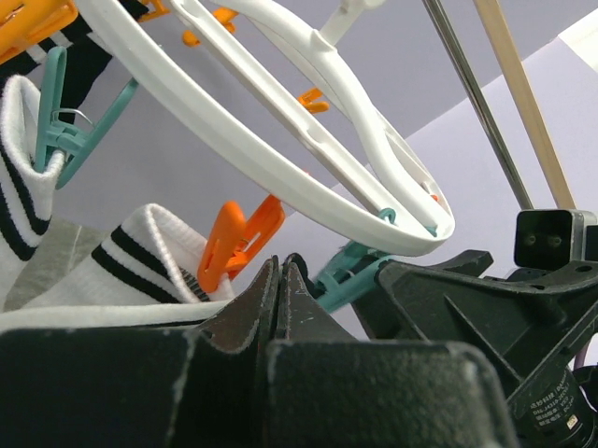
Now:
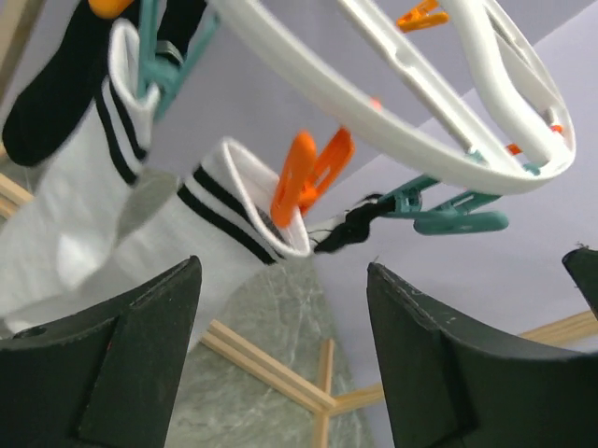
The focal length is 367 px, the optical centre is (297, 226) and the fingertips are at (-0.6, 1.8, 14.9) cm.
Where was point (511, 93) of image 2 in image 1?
[397, 168]
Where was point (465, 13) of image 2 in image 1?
[354, 102]
